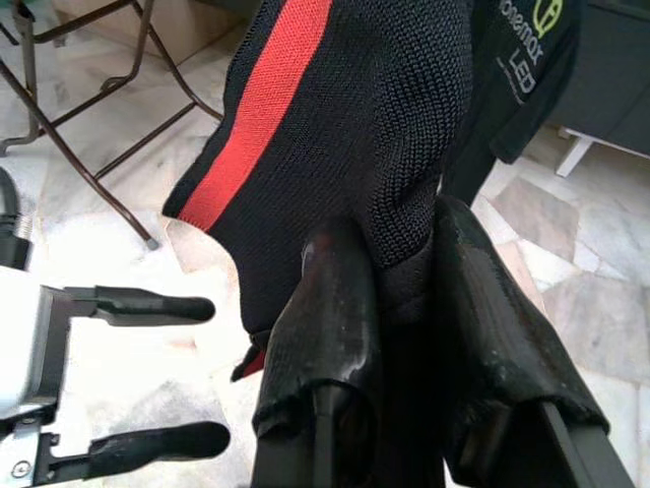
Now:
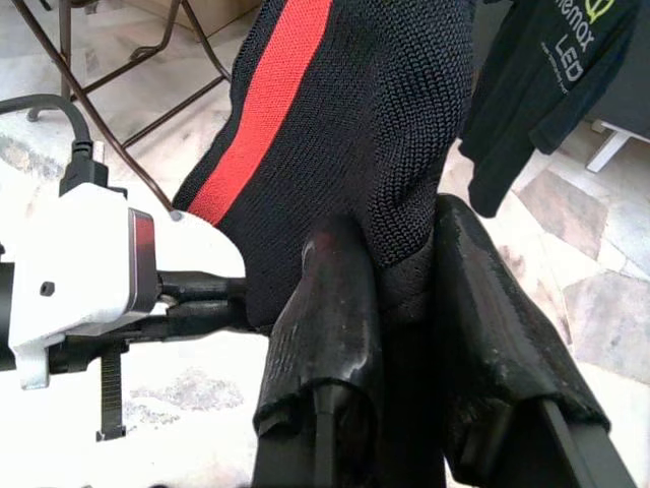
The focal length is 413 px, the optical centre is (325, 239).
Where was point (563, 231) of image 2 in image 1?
[538, 236]
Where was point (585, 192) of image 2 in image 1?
[556, 197]
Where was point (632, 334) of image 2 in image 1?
[612, 334]
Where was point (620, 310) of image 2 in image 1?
[598, 310]
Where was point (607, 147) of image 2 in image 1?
[573, 153]
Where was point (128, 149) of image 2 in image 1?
[101, 181]
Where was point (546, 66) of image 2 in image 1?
[502, 80]
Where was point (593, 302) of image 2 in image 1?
[572, 304]
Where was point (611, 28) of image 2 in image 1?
[557, 43]
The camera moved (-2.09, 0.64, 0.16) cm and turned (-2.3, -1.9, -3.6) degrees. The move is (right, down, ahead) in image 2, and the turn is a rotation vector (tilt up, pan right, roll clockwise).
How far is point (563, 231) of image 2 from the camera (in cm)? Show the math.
In image 1: (538, 236)
Lens distortion: small
Corrected for the turn = (538, 236) rotated by (2.3, 1.9, 3.6) degrees = (556, 233)
Shift in x = 556 - 563 = -7 px, too small to triangulate
Estimated depth ≈ 118.5 cm
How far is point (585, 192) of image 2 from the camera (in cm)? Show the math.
In image 1: (556, 197)
Lens distortion: small
Corrected for the turn = (556, 197) rotated by (2.3, 1.9, 3.6) degrees = (578, 195)
Shift in x = 578 - 585 = -7 px, too small to triangulate
Estimated depth ≈ 128.2 cm
